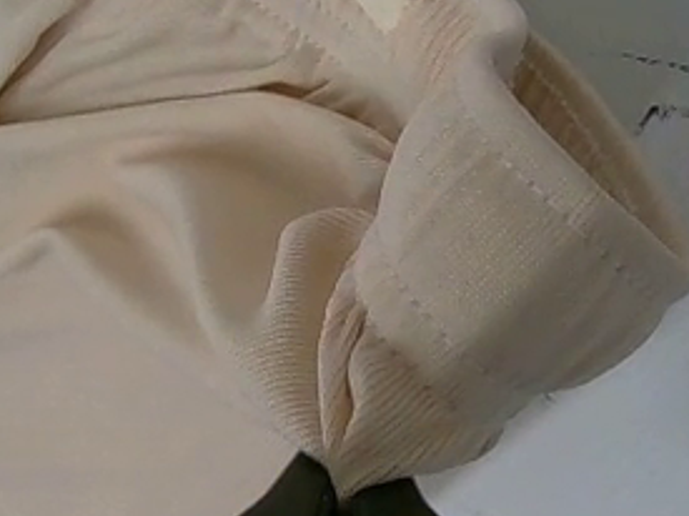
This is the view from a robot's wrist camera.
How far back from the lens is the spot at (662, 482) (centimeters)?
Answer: 25.9 centimeters
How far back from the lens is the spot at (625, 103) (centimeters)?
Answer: 21.4 centimeters
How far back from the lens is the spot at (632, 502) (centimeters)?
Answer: 26.6 centimeters
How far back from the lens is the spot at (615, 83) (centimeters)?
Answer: 21.2 centimeters
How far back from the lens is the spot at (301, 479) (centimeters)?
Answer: 11.3 centimeters
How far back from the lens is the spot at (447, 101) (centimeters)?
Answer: 14.3 centimeters
